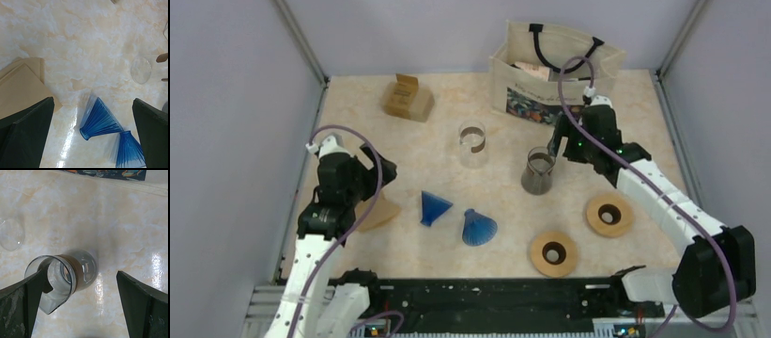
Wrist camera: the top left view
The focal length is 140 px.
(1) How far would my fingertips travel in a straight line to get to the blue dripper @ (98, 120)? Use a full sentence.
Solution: The Euclidean distance from the gripper fingertips to the blue dripper @ (98, 120) is 15.0 centimeters.
